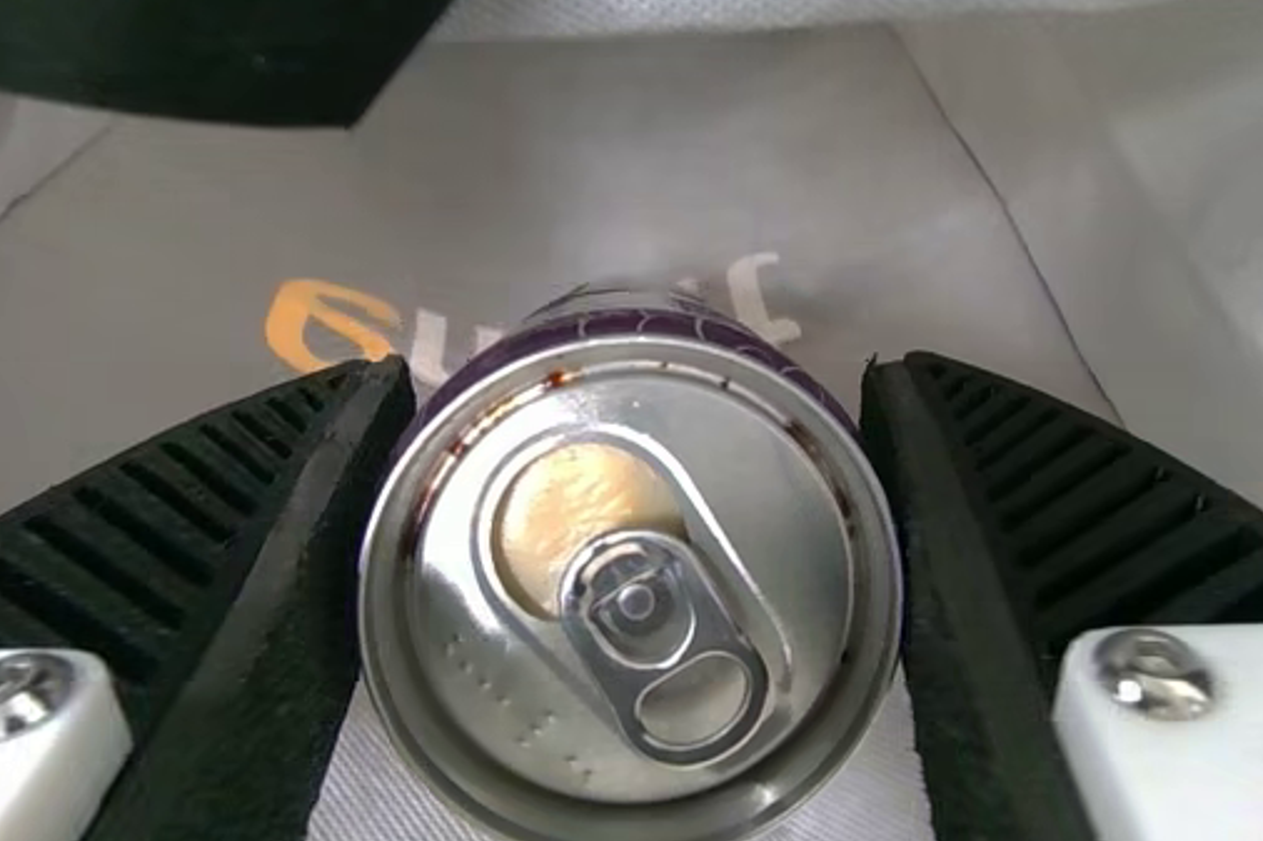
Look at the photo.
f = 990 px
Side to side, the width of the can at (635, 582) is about 5.5 cm.
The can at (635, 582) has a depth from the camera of 9.5 cm.
